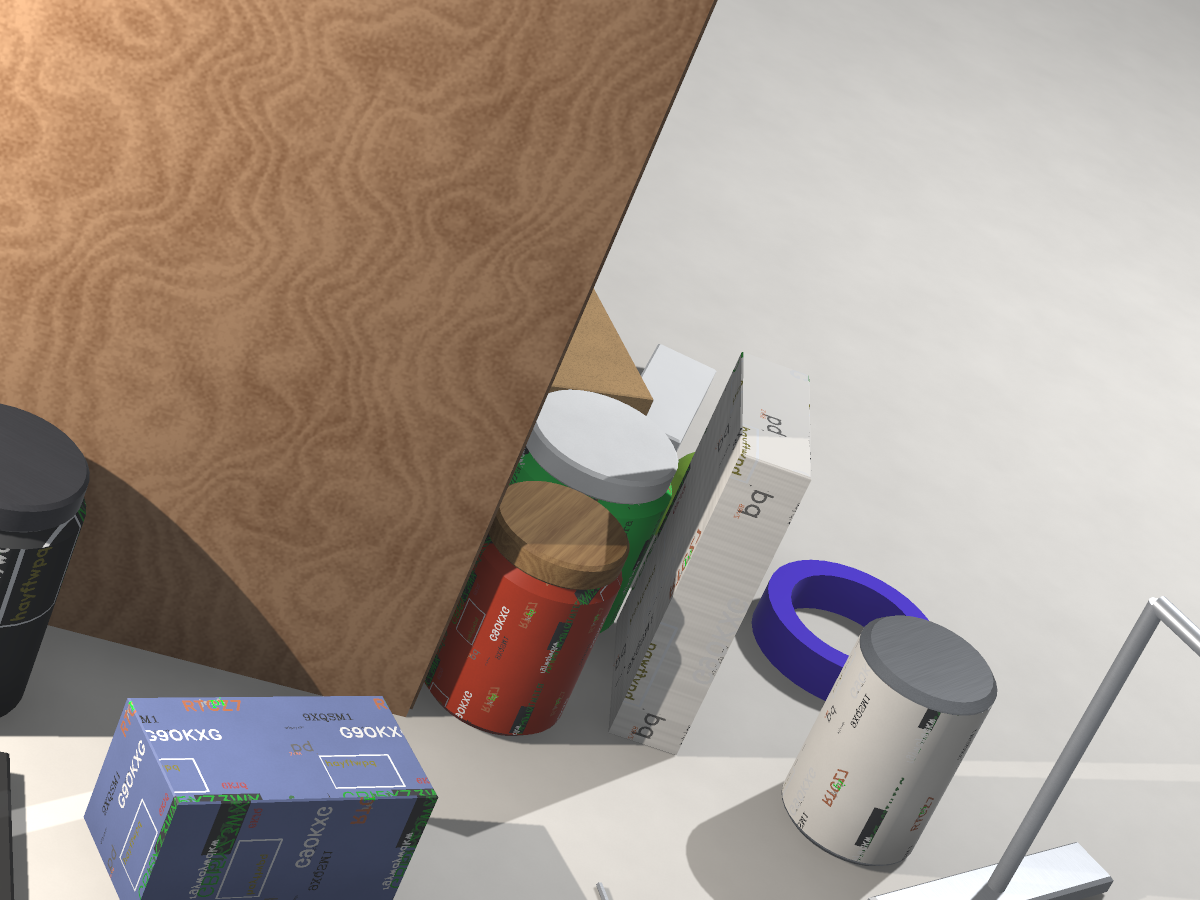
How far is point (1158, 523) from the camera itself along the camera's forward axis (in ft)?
6.59

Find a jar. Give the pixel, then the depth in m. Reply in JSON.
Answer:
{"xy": [530, 610], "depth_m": 1.520}

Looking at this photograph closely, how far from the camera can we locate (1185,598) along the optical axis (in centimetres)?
194.0

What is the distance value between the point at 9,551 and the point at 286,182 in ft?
0.66

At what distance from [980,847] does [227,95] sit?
0.58 meters

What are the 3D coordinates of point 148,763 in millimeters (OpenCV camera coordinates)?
(-193, 134, 1348)

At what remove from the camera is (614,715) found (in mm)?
1601

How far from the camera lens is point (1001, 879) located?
5.208 ft

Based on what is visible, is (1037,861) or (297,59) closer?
(297,59)

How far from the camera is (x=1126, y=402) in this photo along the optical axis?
2135mm

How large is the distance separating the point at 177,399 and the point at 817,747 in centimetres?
37.3

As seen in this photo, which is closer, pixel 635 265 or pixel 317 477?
pixel 317 477

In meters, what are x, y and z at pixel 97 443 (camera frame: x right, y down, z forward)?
(-0.232, -0.003, 1.453)

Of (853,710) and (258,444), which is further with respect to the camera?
(853,710)

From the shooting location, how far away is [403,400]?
1.45m

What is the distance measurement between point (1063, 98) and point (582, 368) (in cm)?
90.4

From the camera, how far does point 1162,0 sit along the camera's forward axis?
9.303 ft

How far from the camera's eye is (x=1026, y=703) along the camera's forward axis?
1773 millimetres
